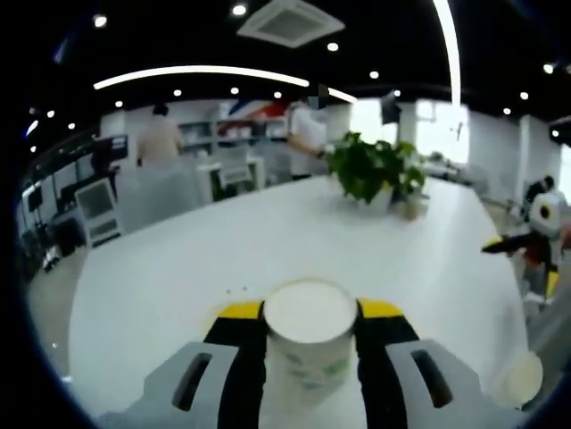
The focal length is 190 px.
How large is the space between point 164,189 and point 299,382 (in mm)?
900

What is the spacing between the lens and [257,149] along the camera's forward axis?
4.558 m

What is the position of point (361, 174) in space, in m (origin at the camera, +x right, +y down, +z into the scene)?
(0.191, -0.151, 0.605)

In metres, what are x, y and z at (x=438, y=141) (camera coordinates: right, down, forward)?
(3.527, -2.058, 3.789)

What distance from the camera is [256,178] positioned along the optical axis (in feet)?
8.968

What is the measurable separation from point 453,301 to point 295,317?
369mm

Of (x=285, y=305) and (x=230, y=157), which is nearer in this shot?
(x=285, y=305)

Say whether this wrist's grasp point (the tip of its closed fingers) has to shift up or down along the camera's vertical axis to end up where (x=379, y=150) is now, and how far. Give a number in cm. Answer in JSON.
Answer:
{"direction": "up", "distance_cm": 28.5}

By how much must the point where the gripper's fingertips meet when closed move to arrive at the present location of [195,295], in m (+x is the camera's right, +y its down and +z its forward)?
(-0.215, 0.100, 0.190)

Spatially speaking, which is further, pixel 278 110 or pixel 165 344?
pixel 278 110

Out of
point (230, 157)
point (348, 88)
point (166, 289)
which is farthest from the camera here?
point (348, 88)

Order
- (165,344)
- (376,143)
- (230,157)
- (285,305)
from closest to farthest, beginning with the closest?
(285,305) → (165,344) → (376,143) → (230,157)

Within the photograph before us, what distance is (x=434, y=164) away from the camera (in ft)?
9.575

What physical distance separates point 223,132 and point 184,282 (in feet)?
16.806

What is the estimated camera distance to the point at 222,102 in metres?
4.120

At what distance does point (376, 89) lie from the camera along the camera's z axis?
4300 mm

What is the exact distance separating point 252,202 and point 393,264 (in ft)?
2.168

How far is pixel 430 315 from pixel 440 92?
225.38 inches

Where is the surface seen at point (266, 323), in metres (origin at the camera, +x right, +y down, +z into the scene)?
(-0.020, 0.054, 0.088)

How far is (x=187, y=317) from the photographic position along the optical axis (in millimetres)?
260

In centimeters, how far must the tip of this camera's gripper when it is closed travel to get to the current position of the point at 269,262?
32.0

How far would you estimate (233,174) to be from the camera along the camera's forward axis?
2.554m

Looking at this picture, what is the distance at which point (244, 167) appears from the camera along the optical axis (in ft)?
8.704

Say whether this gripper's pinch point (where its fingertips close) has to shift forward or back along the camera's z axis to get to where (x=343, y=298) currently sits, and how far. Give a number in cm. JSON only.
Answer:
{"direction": "back", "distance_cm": 2.4}

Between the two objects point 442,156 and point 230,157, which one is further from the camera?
point 442,156

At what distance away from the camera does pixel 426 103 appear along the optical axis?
11.964ft

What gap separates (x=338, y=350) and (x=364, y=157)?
1.891 feet
